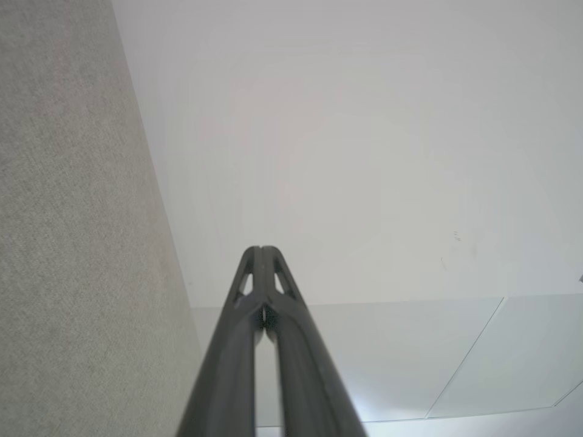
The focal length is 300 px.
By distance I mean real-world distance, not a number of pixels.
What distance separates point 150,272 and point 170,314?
11.4cm

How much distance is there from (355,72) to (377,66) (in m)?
0.034

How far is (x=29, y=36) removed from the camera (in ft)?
0.552

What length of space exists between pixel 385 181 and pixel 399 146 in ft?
0.235

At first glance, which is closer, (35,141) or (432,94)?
(35,141)

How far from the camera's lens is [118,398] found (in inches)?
10.45

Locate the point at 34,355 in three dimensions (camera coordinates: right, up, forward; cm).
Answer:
(-15.9, -8.6, 16.9)

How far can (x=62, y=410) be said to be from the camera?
0.193 metres

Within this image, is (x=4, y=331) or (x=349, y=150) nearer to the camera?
(x=4, y=331)

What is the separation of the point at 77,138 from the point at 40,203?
0.068 meters

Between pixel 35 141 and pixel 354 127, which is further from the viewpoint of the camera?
pixel 354 127

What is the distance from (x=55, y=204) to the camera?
0.621 feet

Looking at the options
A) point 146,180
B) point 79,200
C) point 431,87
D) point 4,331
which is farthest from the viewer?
point 431,87

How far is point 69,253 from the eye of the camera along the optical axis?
0.661ft

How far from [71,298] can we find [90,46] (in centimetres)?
21.9

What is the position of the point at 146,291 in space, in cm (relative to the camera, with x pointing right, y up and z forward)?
(-16.9, -8.5, 33.5)

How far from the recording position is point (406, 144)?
1.796 ft

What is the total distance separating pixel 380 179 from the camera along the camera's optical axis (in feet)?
1.924

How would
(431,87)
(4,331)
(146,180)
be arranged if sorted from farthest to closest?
1. (431,87)
2. (146,180)
3. (4,331)

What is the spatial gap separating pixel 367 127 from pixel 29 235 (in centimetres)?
49.4

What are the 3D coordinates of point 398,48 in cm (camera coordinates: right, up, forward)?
(16.3, 25.9, 45.7)

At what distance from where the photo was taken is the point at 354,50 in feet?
1.508

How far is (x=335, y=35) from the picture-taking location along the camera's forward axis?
1.480ft
